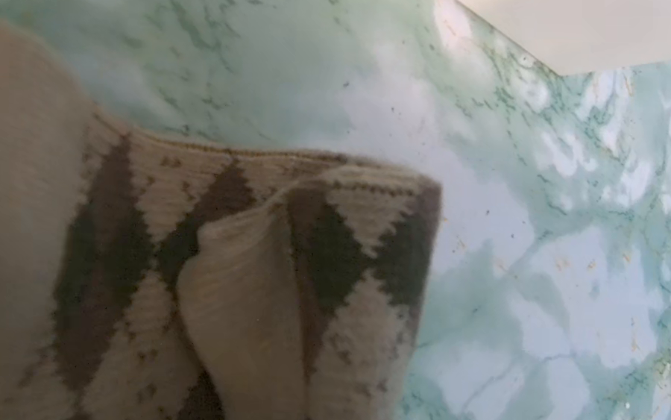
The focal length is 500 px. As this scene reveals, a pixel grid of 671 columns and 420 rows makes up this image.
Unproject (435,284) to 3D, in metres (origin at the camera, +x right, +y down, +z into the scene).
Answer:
(0.032, 0.022, 0.161)

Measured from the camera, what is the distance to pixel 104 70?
0.096m

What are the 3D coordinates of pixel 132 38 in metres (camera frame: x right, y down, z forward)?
(-0.041, -0.033, 0.099)

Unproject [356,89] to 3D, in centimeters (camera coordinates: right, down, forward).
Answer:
(0.6, -3.2, 13.7)

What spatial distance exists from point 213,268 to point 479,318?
112mm

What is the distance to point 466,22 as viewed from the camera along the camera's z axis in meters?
0.166

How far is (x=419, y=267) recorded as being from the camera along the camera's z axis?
8.2 cm

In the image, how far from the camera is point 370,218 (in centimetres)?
7.9

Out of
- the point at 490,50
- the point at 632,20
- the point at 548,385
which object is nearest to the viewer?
the point at 632,20

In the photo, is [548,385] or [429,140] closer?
[429,140]

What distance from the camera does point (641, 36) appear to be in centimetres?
16.1

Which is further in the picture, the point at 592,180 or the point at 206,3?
the point at 592,180

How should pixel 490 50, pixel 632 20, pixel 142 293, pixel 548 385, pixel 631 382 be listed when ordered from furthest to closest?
pixel 631 382 → pixel 548 385 → pixel 490 50 → pixel 632 20 → pixel 142 293

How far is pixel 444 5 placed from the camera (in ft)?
0.520

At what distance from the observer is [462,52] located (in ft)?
0.541

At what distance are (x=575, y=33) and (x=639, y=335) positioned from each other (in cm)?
16.5

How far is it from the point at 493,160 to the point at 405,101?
4.7 centimetres

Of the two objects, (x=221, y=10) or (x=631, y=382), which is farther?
(x=631, y=382)

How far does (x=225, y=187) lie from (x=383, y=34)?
0.228 ft

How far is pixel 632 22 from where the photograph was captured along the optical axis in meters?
0.155

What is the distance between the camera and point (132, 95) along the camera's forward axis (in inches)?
3.93

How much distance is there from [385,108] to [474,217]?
5.3cm

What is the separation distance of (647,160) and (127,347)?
0.882 feet
